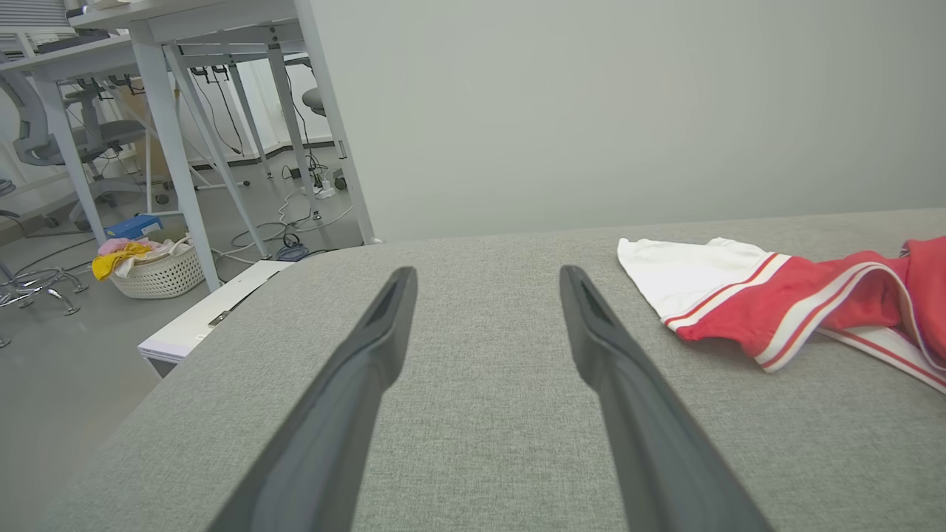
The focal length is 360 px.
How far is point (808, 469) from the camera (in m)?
0.182
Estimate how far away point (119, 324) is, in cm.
109.4
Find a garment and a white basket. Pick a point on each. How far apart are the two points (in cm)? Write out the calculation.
Garment: at (106, 261), depth: about 105.9 cm
White basket: at (159, 279), depth: about 111.4 cm
Offset across the image: about 14.0 cm
Depth offset = 111.4 - 105.9 = 5.5 cm
Distance = sqrt(offset across the image^2 + depth offset^2) = sqrt(14.0^2 + 5.5^2) = 15.0 cm
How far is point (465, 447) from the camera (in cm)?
22.2
